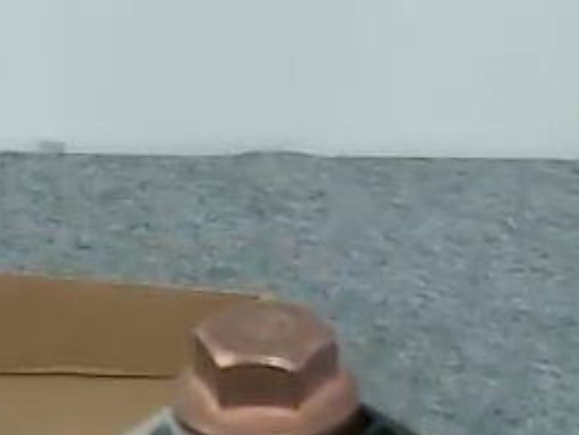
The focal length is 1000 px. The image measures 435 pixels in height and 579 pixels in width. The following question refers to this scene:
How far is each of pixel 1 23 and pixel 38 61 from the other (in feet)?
0.073

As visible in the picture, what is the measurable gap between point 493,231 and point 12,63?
217 mm

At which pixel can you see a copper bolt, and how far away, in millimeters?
[267,380], 109 millimeters

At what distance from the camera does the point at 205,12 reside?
453mm

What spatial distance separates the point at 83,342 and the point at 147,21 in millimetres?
175

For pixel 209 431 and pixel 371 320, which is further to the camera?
pixel 371 320

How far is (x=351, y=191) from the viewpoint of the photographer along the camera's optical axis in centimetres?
43.8

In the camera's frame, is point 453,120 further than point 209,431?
Yes

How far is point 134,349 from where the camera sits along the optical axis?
1.069 feet

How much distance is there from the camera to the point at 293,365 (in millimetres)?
108

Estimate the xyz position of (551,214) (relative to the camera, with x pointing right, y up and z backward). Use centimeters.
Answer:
(12.1, 0.2, -45.9)

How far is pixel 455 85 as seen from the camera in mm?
535

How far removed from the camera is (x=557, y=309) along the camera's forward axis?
15.63 inches

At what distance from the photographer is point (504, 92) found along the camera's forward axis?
1.806 feet

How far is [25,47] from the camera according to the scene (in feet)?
1.415

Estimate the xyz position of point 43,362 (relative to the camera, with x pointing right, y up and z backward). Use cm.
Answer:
(-7.7, -4.6, -32.0)

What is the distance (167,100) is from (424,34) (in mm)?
135
